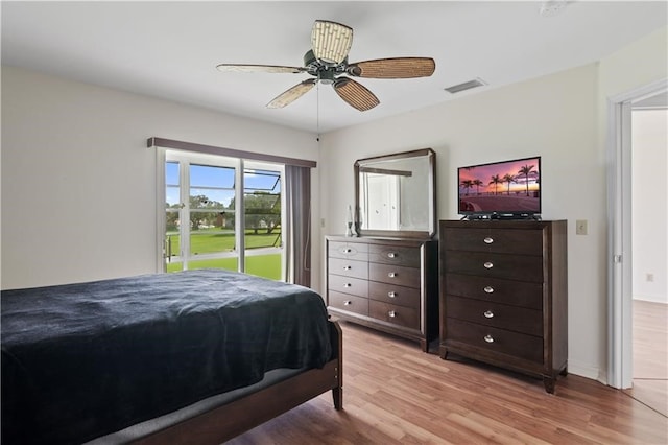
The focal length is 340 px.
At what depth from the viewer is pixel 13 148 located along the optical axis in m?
2.66

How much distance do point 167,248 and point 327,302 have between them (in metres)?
1.90

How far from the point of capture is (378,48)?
2.40 metres

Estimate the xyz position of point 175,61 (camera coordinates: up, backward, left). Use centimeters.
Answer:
(121, -257, 119)

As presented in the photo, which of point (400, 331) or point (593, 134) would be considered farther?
point (400, 331)

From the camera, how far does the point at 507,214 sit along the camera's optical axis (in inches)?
115

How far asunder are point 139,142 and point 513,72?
3418 mm

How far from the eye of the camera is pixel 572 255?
278 cm

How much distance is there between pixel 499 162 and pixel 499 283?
1094 millimetres

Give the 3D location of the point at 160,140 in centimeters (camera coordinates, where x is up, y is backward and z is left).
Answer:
(80, -331, 169)

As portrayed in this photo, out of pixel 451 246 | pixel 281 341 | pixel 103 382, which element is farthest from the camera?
pixel 451 246

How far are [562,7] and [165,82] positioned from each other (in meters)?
2.94

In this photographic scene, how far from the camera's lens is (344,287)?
155 inches

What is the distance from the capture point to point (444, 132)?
3.58m

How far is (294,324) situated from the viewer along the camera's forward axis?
81.5 inches

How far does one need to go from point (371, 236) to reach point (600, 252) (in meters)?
2.20

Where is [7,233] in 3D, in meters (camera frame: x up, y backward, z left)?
(-0.08, -2.64, 2.53)

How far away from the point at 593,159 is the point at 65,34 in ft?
12.6

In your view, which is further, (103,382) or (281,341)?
(281,341)

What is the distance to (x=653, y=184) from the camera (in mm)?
4734

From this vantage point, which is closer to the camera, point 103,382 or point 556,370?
point 103,382

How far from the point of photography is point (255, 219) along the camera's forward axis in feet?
14.1

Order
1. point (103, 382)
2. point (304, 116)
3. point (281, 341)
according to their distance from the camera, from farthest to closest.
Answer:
point (304, 116) → point (281, 341) → point (103, 382)
